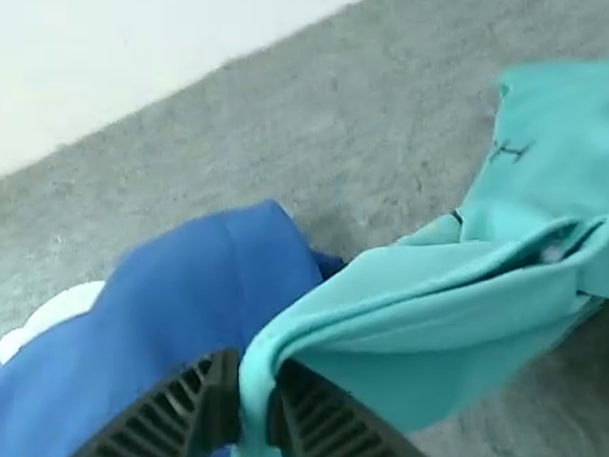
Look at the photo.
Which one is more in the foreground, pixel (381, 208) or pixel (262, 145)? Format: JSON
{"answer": "pixel (381, 208)"}

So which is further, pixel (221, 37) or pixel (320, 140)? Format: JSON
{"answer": "pixel (221, 37)"}

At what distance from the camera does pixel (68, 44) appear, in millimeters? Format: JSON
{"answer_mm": 505}

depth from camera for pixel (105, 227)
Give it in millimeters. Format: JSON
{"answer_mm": 492}

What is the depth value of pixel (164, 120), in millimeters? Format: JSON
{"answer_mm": 535}

